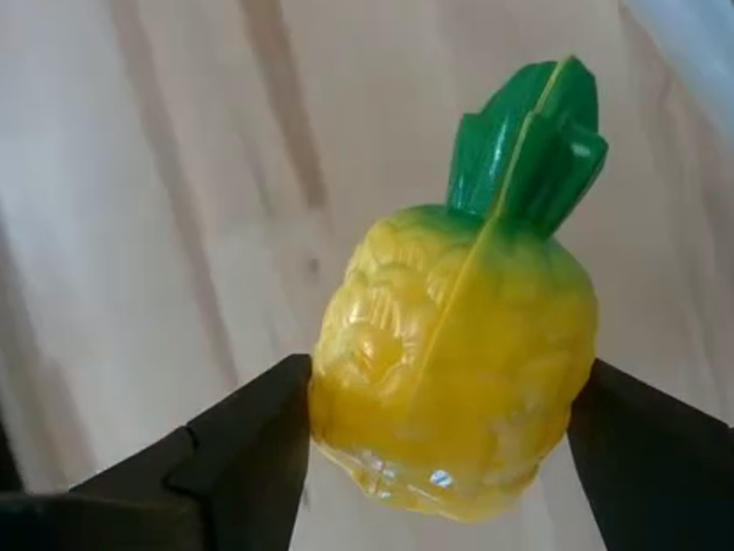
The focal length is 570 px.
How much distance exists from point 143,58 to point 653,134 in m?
0.153

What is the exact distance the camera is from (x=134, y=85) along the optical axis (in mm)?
184

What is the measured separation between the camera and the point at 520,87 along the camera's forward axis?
93mm

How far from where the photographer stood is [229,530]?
6.5 cm

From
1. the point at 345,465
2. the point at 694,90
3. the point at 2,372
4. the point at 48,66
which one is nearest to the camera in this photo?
the point at 345,465

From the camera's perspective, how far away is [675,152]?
0.485ft

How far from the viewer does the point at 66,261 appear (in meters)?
0.200

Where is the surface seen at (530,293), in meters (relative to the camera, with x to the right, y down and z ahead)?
(0.024, 0.003, 0.083)

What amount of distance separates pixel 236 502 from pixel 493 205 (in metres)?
0.056

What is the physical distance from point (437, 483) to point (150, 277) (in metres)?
0.137

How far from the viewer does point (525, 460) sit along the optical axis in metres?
0.087

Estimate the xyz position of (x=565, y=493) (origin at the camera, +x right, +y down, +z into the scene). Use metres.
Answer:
(0.061, 0.066, 0.168)

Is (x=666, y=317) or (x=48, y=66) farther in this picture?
(x=48, y=66)

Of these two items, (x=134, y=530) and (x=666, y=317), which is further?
(x=666, y=317)

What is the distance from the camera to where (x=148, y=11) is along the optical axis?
7.07 inches

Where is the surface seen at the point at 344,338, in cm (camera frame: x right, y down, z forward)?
(-0.3, 1.0, 9.2)

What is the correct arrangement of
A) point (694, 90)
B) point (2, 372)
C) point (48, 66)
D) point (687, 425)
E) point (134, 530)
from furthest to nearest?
1. point (2, 372)
2. point (48, 66)
3. point (694, 90)
4. point (687, 425)
5. point (134, 530)

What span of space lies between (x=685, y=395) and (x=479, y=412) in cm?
10.4

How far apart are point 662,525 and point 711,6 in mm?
133

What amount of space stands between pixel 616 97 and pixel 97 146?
0.525 ft

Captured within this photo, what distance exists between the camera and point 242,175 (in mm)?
179

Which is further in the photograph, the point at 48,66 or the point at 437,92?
the point at 48,66

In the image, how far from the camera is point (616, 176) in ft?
0.500
